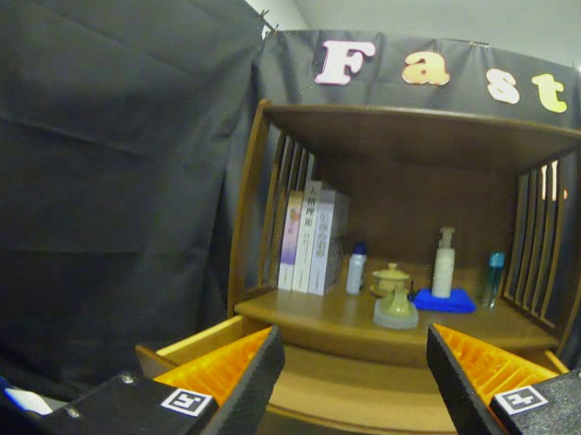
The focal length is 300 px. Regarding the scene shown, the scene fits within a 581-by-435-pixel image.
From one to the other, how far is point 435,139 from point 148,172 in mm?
888

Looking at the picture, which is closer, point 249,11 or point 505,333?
point 505,333

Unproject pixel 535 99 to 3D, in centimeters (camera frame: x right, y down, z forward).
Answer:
(122.5, -70.7, 103.9)

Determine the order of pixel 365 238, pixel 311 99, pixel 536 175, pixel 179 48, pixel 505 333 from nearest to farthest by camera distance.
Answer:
1. pixel 505 333
2. pixel 536 175
3. pixel 365 238
4. pixel 179 48
5. pixel 311 99

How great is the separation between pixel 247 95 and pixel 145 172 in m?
0.73

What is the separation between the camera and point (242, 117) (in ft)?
4.34

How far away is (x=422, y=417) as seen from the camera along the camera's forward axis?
27.2 cm

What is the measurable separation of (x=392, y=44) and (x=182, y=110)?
1193 millimetres

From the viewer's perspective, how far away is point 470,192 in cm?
64.8

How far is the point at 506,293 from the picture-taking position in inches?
21.67

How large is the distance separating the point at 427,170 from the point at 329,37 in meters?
1.34

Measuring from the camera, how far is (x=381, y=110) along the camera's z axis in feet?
1.36

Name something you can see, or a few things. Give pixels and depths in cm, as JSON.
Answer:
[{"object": "pump bottle", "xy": [444, 262], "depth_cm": 58.3}, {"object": "counter", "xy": [318, 319], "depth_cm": 46.7}, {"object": "teal bottle", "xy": [494, 277], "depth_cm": 53.3}, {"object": "blue cloth", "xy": [446, 302], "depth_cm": 51.7}, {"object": "small bottle", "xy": [356, 269], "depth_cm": 61.6}, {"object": "lidded pot", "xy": [392, 298], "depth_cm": 46.4}]

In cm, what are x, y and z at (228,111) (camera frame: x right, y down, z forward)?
(-30.0, -53.6, 126.6)

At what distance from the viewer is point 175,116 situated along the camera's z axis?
39.97 inches

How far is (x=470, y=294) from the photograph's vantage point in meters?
0.63

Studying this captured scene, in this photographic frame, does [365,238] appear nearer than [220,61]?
Yes

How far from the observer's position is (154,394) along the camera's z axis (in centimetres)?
7.6
